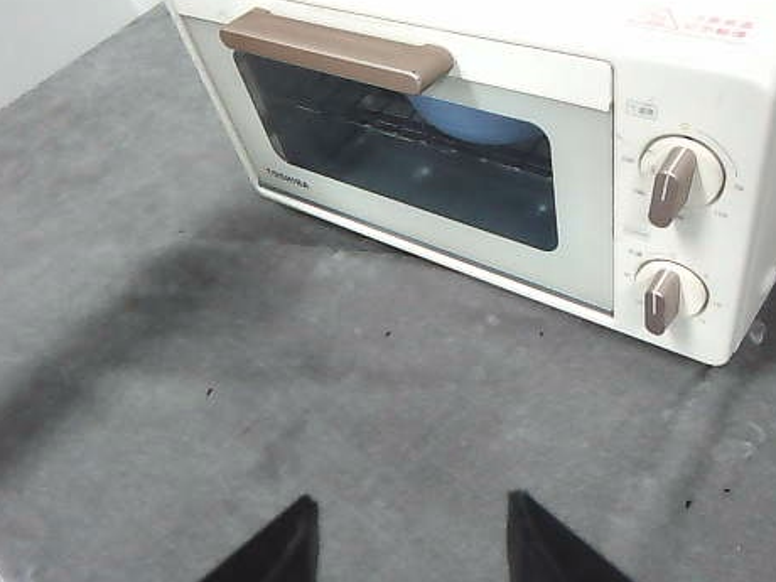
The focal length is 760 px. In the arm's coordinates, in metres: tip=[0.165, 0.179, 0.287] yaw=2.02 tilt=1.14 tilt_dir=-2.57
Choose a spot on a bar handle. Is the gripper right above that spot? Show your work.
Bar handle: at (366, 59)
Spot straight below the gripper: below the image
Error right in the image ≈ -0.039 m
Error up in the image ≈ 0.285 m
Image right, in the arm's axes = (cos(yaw), sin(yaw)) = (cos(2.02), sin(2.02)) = (-0.434, 0.901)
Image up, in the arm's axes = (-sin(yaw), cos(yaw)) = (-0.901, -0.434)
Move = error right · image right + error up · image up = -0.039 · (-0.434, 0.901) + 0.285 · (-0.901, -0.434) = (-0.240, -0.159) m
Target = tip + move = (0.165, 0.179) + (-0.240, -0.159) = (-0.075, 0.020) m
Length of the move = √((-0.240)² + (-0.159)²) = 0.288 m
Lined up (within 0.02 m)? 0.288 ≥ 0.02, so no
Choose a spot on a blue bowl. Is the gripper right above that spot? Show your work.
Blue bowl: at (468, 123)
Spot straight below the gripper: below the image
Error right in the image ≈ 0.001 m
Error up in the image ≈ 0.295 m
Image right, in the arm's axes = (cos(yaw), sin(yaw)) = (cos(2.02), sin(2.02)) = (-0.434, 0.901)
Image up, in the arm's axes = (-sin(yaw), cos(yaw)) = (-0.901, -0.434)
Move = error right · image right + error up · image up = 0.001 · (-0.434, 0.901) + 0.295 · (-0.901, -0.434) = (-0.266, -0.127) m
Target = tip + move = (0.165, 0.179) + (-0.266, -0.127) = (-0.101, 0.052) m
Length of the move = √((-0.266)² + (-0.127)²) = 0.295 m
Lined up (within 0.02 m)? 0.295 ≥ 0.02, so no
